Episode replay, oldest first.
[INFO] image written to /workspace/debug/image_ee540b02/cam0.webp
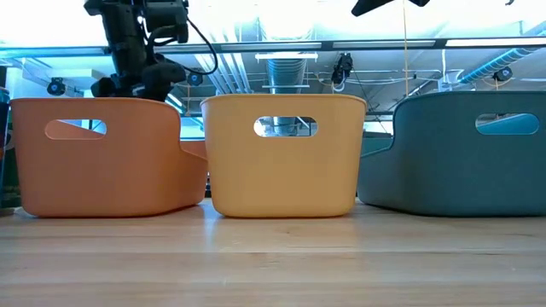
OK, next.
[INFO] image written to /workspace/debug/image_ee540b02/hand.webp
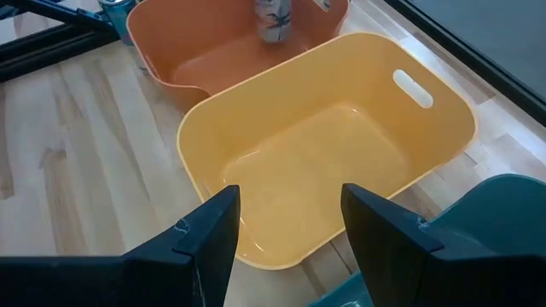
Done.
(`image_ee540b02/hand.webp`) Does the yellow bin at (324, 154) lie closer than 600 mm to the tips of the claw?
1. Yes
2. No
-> 1
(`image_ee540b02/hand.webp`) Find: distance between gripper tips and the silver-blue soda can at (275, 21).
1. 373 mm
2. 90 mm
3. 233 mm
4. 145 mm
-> 1
